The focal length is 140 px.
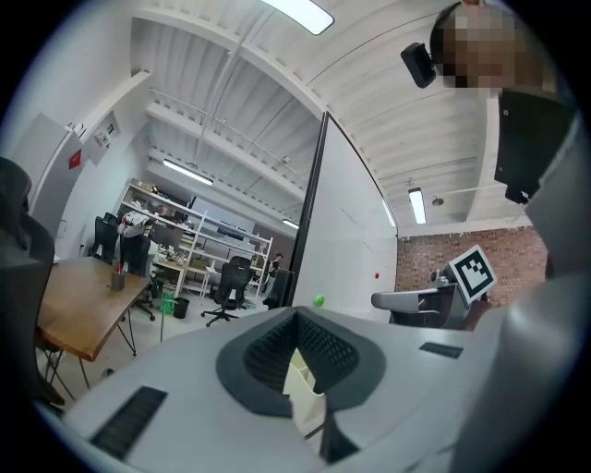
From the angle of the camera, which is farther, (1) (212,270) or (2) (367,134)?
(1) (212,270)

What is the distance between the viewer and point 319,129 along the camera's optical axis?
2.02m

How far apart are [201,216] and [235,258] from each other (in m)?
2.27

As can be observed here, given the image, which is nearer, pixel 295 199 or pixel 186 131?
pixel 186 131

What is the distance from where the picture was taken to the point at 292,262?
34.4cm

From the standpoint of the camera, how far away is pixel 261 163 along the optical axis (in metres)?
3.10

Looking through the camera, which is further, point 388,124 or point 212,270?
point 212,270

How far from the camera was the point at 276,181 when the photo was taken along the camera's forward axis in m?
3.37

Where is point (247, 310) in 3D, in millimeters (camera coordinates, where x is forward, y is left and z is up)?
(3818, 1486, -2284)

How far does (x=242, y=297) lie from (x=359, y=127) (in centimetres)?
383.3

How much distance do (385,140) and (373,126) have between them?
37.0 cm

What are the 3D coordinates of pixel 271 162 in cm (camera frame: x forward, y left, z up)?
(308.7, 61.8, 177.3)

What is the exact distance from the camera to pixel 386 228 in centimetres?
105.5

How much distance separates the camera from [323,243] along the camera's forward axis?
1.386 feet

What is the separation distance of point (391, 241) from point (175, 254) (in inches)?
158.87

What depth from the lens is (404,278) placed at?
11.742ft

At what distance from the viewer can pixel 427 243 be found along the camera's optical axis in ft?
11.18

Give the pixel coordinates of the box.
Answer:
(304, 382)
